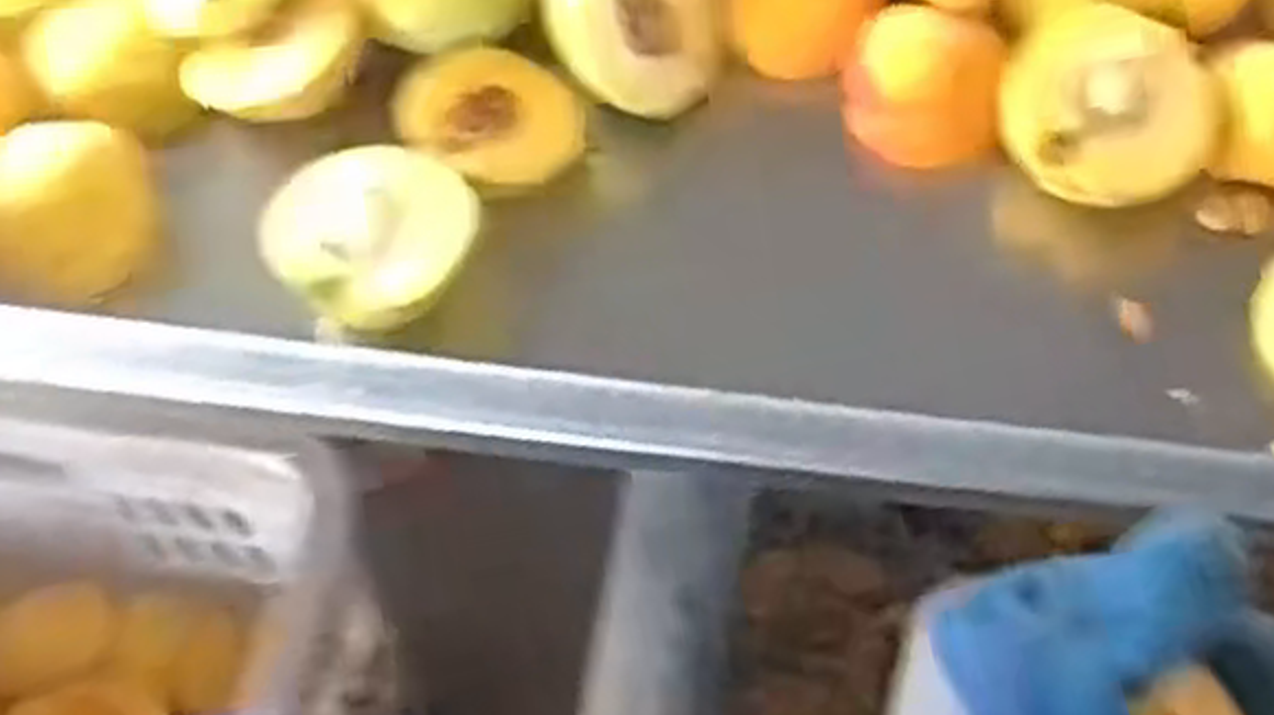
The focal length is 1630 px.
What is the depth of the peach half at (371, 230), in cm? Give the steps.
Edge pixels: (255, 233), (483, 233)
Real size ≈ 7.1 cm
Size in pixels = 483 - 255 = 228 px
Depth = focal length · real size / size in pixels = 1630 · 7.1 / 228 = 50.8 cm
